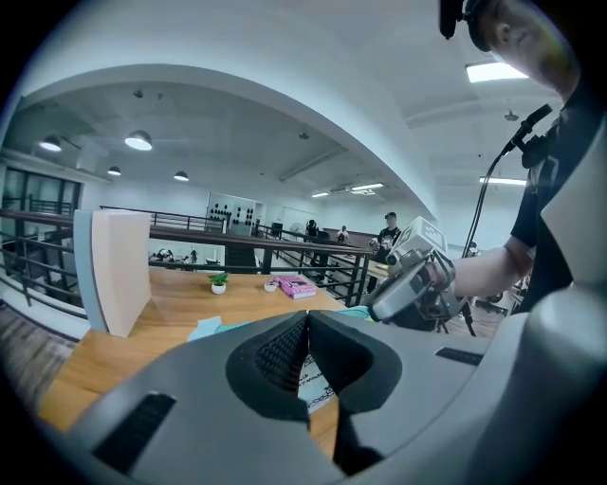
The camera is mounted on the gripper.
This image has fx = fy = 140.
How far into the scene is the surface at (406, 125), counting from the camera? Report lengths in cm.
183.2 cm.

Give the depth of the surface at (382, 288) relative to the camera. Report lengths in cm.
19.7 cm.

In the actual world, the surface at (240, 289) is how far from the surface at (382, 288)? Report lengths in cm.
65.5 cm.

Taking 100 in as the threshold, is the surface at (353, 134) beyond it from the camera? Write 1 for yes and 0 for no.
0

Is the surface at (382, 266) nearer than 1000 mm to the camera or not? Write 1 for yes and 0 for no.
0

